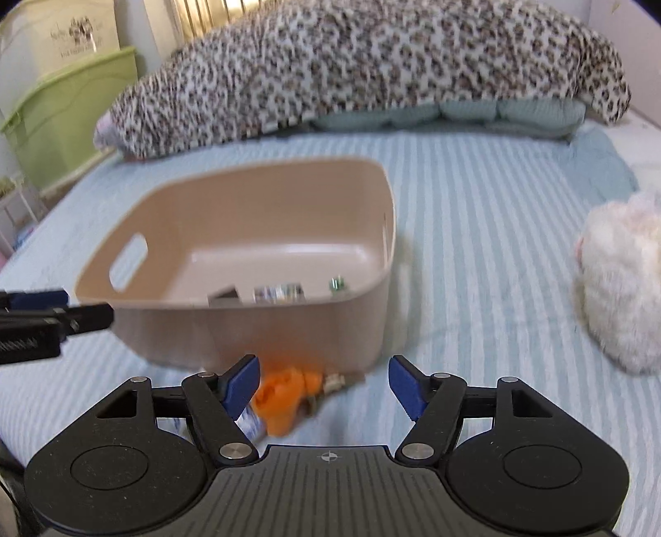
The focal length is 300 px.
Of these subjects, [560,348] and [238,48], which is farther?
[238,48]

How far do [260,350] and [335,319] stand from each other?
7.0 cm

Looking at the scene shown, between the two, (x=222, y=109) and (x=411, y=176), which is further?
(x=222, y=109)

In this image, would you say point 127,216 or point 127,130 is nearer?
point 127,216

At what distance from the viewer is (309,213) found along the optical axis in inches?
13.82

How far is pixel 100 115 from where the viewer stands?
0.88 meters

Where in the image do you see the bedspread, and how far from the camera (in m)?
(475,227), 0.358 m

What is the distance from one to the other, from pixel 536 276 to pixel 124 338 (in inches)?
16.97

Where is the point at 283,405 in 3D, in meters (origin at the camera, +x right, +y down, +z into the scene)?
(-0.034, 0.085, 0.216)

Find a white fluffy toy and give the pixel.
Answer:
[620, 289]

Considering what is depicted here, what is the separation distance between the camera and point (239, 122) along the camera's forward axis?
2.119ft

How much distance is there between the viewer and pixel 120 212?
56.7cm

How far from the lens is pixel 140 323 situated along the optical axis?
0.21m

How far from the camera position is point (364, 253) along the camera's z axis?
358mm

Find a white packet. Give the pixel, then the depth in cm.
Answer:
[252, 426], 21.7 cm

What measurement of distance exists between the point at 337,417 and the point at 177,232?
1.015 feet

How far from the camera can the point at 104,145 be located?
2.501 feet

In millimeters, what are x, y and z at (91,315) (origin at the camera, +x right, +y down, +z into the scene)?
(-143, 15, 146)

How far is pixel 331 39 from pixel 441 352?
619 mm

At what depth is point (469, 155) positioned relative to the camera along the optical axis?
0.50m
